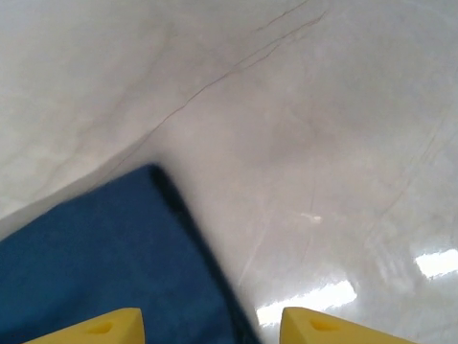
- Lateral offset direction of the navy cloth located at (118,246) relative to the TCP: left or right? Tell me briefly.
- Should be left.
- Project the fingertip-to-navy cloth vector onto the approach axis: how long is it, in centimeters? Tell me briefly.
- Approximately 5.4 cm.
